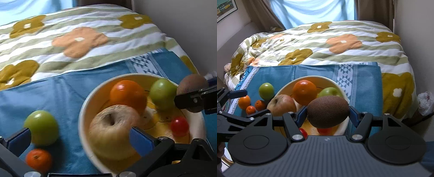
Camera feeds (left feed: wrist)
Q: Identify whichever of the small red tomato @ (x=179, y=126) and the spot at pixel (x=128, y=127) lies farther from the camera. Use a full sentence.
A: Ranking the small red tomato @ (x=179, y=126) and the spot at pixel (x=128, y=127) by depth, the farther comes out as the small red tomato @ (x=179, y=126).
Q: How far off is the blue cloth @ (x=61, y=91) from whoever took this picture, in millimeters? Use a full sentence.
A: The distance from the camera to the blue cloth @ (x=61, y=91) is 319 millimeters.
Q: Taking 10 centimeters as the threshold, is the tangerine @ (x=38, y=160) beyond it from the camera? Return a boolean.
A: true
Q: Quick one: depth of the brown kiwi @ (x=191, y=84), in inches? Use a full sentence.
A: The brown kiwi @ (x=191, y=84) is at a depth of 7.7 inches.
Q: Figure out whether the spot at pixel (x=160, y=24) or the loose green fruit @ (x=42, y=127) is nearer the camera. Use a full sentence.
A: Of the loose green fruit @ (x=42, y=127) and the spot at pixel (x=160, y=24), the lower depth value goes to the loose green fruit @ (x=42, y=127).
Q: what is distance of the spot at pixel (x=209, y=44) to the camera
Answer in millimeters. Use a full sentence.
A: From the viewpoint of this photo, the spot at pixel (x=209, y=44) is 746 millimeters away.
